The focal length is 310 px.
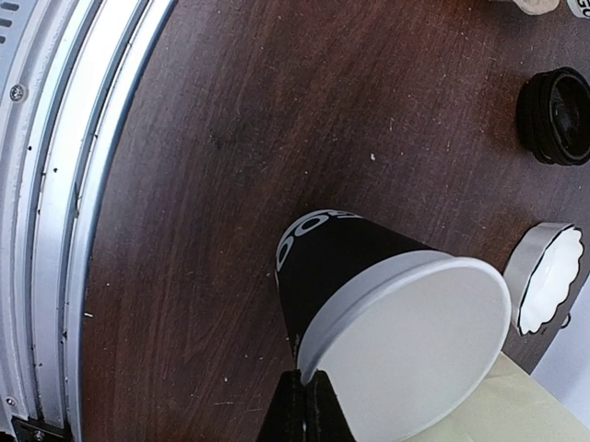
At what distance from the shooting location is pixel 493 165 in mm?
241

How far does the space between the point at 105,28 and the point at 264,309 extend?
213 mm

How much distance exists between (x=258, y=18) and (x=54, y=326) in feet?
0.833

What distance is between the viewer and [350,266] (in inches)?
4.16

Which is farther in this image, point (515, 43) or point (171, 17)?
point (515, 43)

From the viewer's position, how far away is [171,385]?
21.7cm

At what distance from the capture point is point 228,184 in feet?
0.603

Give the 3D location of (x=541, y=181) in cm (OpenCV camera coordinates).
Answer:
(26.6, -4.1, 27.1)

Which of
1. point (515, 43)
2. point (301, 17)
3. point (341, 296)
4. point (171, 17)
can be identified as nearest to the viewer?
point (341, 296)

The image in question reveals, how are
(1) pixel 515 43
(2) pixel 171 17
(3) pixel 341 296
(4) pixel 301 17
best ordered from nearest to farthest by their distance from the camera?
(3) pixel 341 296 → (2) pixel 171 17 → (4) pixel 301 17 → (1) pixel 515 43

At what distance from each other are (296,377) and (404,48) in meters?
0.207

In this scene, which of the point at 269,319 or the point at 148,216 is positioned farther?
the point at 269,319

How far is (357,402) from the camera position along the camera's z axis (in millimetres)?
97

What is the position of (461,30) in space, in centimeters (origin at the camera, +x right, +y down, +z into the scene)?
(12.8, -14.9, 19.4)

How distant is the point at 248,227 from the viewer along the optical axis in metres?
0.196

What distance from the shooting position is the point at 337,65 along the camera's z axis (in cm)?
17.9

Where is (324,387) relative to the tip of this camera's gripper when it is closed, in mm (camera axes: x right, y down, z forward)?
(5, -7, -13)

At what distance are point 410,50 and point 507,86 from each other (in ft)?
0.373

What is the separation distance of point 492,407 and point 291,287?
24.6 centimetres

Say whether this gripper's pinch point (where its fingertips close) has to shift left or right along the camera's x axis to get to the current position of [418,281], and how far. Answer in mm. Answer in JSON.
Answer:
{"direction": "right", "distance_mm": 35}

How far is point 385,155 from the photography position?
207mm

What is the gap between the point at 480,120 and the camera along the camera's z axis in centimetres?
22.2

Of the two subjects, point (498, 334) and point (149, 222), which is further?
point (149, 222)

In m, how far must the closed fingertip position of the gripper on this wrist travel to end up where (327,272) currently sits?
0.041

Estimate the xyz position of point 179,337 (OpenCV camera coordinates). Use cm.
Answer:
(-8.8, 8.6, 20.5)

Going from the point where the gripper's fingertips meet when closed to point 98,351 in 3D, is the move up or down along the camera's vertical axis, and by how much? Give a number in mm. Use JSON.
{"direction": "down", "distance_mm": 47}

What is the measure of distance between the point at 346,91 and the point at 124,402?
11.91 inches
